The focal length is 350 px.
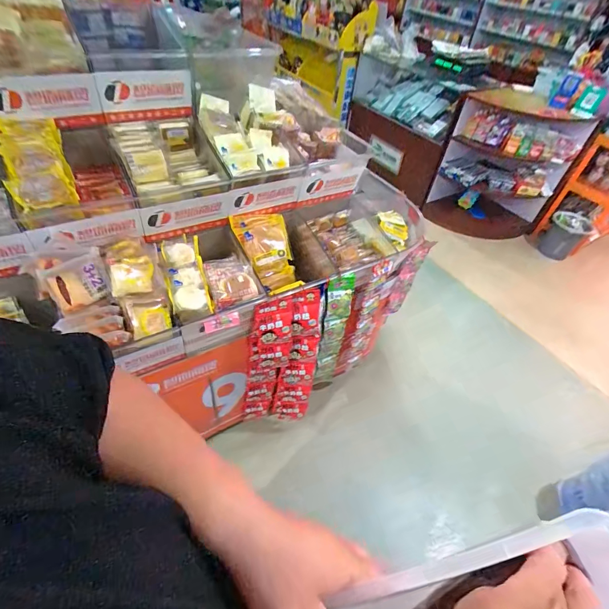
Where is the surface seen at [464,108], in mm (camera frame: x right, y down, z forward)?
(1094, -1343, 2411)

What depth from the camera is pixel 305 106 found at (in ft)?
4.152

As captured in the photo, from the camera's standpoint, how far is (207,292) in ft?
2.955

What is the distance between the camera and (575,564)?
0.996 ft

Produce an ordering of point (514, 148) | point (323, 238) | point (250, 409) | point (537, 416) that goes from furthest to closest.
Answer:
point (514, 148), point (537, 416), point (250, 409), point (323, 238)

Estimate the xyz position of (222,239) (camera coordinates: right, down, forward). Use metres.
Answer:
(-0.247, -0.197, 1.062)

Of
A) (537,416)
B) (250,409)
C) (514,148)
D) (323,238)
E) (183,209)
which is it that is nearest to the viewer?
(183,209)

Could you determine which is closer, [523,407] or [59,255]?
[59,255]

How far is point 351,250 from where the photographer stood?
1.202 metres

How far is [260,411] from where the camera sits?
1.392 meters

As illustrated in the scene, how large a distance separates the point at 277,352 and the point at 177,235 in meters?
0.454

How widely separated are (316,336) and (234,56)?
2.847ft

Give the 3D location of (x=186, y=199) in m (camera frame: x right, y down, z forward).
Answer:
(-0.307, -0.272, 0.915)

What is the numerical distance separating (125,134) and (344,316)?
0.806 m

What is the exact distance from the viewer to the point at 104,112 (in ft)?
2.884

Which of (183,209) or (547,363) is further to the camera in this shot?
(547,363)

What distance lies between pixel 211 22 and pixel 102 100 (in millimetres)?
554

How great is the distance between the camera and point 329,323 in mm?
1153

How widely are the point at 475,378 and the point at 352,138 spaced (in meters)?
1.546

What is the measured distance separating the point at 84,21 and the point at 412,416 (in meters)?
2.223

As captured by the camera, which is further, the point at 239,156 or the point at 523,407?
the point at 523,407

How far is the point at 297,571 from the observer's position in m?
0.259

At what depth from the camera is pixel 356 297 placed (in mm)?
1282
